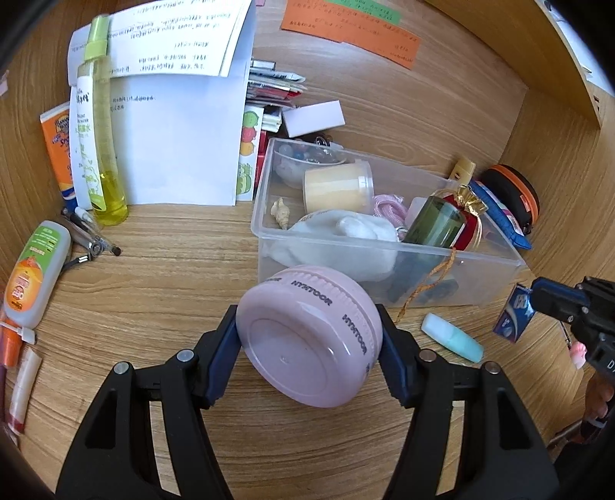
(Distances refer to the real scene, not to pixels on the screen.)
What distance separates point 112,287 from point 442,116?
527 mm

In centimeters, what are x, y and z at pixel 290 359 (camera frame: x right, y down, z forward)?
(-0.6, 4.4, 8.6)

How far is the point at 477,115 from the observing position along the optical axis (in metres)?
0.326

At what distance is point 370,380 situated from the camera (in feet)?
0.469

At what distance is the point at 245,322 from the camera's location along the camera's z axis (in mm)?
91

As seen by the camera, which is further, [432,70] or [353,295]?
[432,70]

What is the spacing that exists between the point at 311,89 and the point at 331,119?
0.271 feet

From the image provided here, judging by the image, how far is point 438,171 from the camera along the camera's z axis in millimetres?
415

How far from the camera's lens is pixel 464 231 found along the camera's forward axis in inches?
9.29

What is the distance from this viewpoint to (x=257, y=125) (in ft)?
0.704

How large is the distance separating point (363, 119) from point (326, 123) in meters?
0.111

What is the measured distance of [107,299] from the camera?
0.443ft

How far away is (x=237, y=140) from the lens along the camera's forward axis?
0.207 meters

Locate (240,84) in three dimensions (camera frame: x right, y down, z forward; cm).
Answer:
(-5.9, -14.3, 16.5)

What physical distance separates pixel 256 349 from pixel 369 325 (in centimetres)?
5.0

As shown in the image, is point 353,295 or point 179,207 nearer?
point 353,295

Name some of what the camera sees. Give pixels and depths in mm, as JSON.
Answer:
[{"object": "pale teal bar", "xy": [454, 337], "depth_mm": 167}, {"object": "wood-grain desk", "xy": [173, 269], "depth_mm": 175}, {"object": "pink jar", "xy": [308, 335], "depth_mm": 75}]

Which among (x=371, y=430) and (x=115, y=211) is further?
(x=115, y=211)
